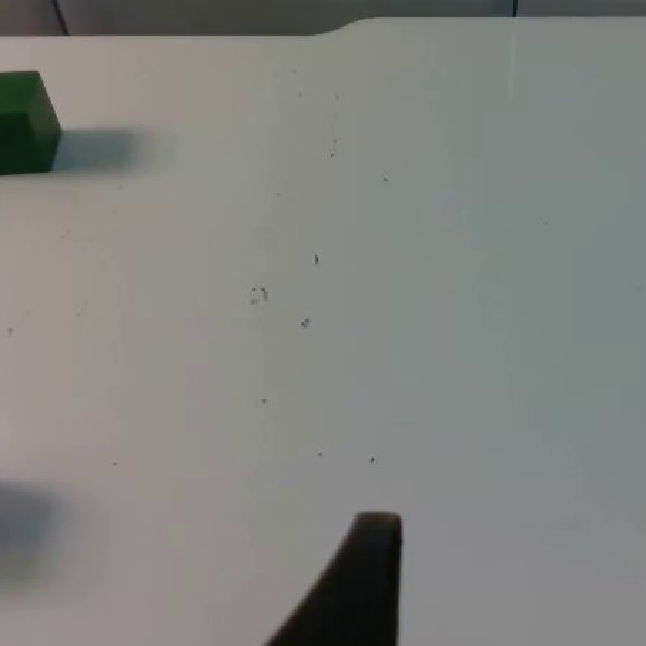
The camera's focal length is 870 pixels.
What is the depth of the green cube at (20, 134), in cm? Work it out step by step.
Real span ≈ 6.8 cm
Endpoints: (20, 72), (20, 173)
Span in the image = 173 − 72 = 101 px
Depth = focal length × real span ÷ span in the image = 870 × 6.8 ÷ 101 = 58.6 cm
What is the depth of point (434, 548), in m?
0.426
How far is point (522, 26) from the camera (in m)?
0.745
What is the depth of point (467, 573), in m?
0.418
